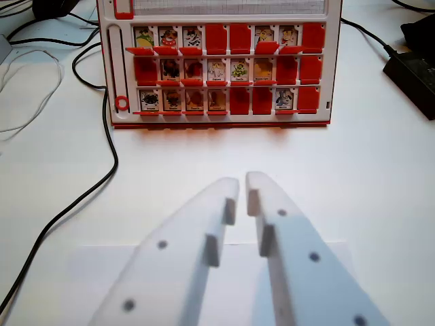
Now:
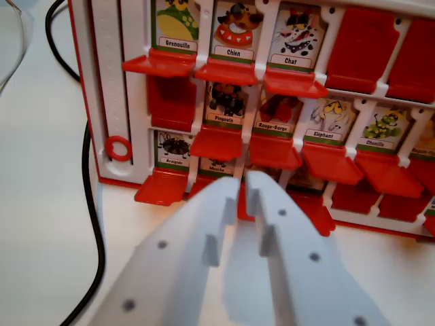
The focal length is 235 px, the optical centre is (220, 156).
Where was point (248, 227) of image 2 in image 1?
[194, 136]
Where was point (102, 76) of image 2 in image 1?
[114, 66]
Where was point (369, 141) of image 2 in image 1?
[236, 78]
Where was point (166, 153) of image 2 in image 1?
[146, 104]
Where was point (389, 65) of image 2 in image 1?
[228, 43]
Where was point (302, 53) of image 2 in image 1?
[196, 45]
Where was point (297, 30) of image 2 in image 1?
[192, 36]
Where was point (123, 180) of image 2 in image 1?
[124, 122]
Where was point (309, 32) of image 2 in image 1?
[196, 36]
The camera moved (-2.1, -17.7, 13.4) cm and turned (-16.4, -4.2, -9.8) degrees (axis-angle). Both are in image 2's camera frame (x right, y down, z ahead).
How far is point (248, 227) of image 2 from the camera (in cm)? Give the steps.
In image 1: (194, 136)
Lens distortion: small
With the camera's turn undone = (194, 136) rotated by (16.4, 4.2, 9.8) degrees = (220, 62)
Disparity in y = 62 - 227 = -165 px
Pixels from centre = 62 - 156 = -94 px
Depth = (focal length * move down - pixels from centre * move ahead) / disparity = (235 * (-17.7) - (-94) * 13.4) / (-165) = (-4159.5 - (-1259.6)) / (-165) = -2899.9 / (-165) = 17.6 cm
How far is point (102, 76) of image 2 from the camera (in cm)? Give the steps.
In image 1: (114, 66)
Lens distortion: small
With the camera's turn undone = (114, 66) rotated by (16.4, 4.2, 9.8) degrees = (142, -38)
Disparity in y = -38 - 76 = -114 px
Pixels from centre = -38 - 156 = -194 px
Depth = (focal length * move down - pixels from centre * move ahead) / disparity = (235 * (-17.7) - (-194) * 13.4) / (-114) = (-4159.5 - (-2599.6)) / (-114) = -1559.9 / (-114) = 13.7 cm
